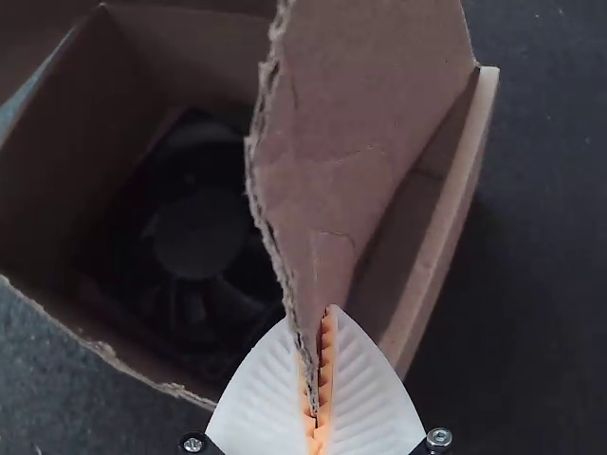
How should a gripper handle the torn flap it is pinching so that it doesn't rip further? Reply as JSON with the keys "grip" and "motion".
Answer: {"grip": "gentle but firm", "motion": "slow and smooth, folding along the crease"}
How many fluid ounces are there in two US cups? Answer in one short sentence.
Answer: Two US cups hold 16 US fluid ounces.
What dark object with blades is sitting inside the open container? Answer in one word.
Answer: Fan
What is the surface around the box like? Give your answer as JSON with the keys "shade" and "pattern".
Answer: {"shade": "dark grey", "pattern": "mostly plain, slightly speckled"}
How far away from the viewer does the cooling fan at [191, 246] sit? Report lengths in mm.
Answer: Approximately 237 millimeters.
